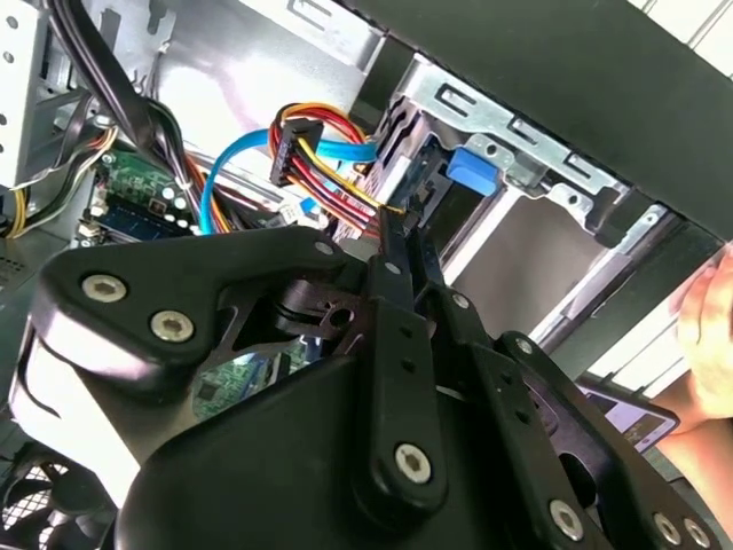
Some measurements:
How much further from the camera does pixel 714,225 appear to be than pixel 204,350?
The depth gap between pixel 204,350 and the farther pixel 714,225 is 76 millimeters.
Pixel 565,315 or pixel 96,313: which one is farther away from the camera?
Of pixel 565,315 and pixel 96,313, the one sitting further away is pixel 565,315.
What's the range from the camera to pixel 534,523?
The distance between the lens and pixel 534,523 is 63 millimeters.
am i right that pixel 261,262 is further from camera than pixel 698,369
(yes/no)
No.
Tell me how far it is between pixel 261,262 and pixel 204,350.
Pixel 261,262 and pixel 204,350 are 29 millimeters apart.
